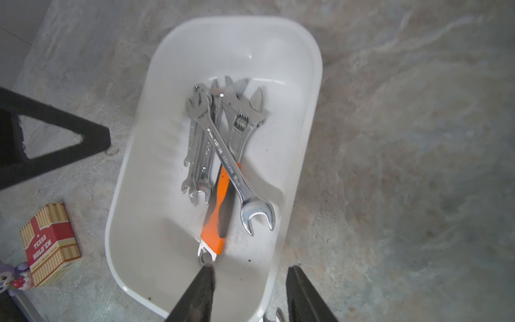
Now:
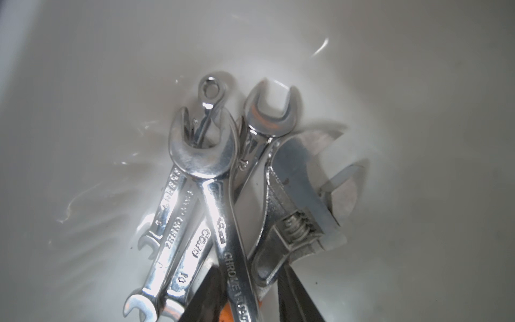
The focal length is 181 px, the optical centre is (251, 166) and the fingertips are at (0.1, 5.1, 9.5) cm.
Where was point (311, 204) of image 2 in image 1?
[242, 106]
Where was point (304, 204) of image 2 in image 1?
[239, 108]
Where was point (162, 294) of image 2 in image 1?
[197, 180]
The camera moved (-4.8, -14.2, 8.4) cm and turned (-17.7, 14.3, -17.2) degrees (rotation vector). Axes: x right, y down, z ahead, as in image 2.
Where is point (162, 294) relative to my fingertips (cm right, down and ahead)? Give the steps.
Match in image 1: (197, 180)
Lens distortion: small
With the camera's turn undone = (197, 180) rotated by (17.7, -14.3, 17.2) degrees = (147, 95)
Parallax in y = 95 - 294 = -199 px
Pixels from centre = 95 - 166 = -71 px
Depth = (focal length * move down - pixels from centre * move ahead) / parallax = (181 * (-14.2) - (-71) * 8.4) / (-199) = (-2570.2 - (-596.4)) / (-199) = -1973.8 / (-199) = 9.9 cm
Right of the camera: about -4.9 cm
Down from the camera: about 6.5 cm
Offset = (right, down, depth) - fingertips = (-4.9, 6.5, 9.9) - (0.1, 5.1, 9.5) = (-5.0, 1.4, 0.4) cm
If I closed now, would that point be between the fingertips? maybe
